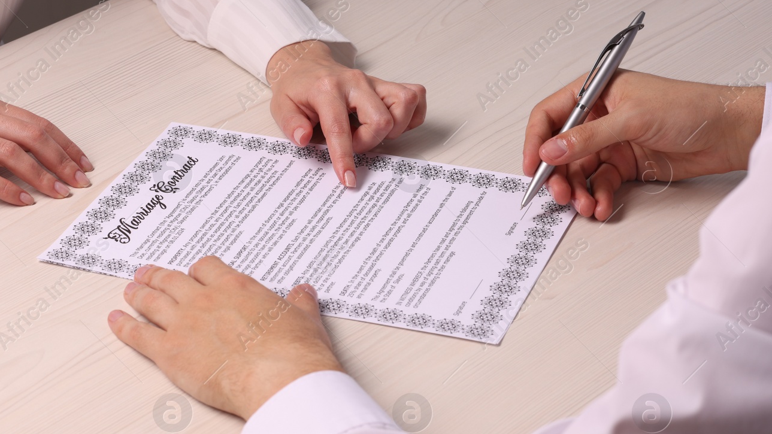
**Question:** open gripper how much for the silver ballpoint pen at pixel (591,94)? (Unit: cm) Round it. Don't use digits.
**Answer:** One centimetre.

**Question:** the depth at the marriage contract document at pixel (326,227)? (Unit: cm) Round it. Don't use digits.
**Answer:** Sixty-two centimetres.

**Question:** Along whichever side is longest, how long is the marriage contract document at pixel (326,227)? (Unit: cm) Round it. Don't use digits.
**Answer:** Twenty-seven centimetres.

